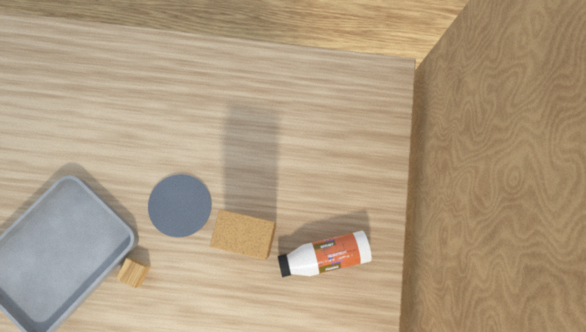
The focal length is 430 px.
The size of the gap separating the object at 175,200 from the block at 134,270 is 48 millimeters.
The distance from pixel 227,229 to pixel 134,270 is 191 millimeters.
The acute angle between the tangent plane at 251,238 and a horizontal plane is 0 deg.
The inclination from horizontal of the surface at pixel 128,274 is 0 deg.
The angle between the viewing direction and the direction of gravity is 10 deg.
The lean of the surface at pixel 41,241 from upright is 90 deg.
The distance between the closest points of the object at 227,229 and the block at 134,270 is 109 millimeters.
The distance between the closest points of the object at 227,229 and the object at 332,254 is 11 millimeters.
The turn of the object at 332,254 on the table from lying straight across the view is 13 deg.
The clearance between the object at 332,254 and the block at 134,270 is 181 millimeters.
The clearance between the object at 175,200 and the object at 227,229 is 33 millimeters.
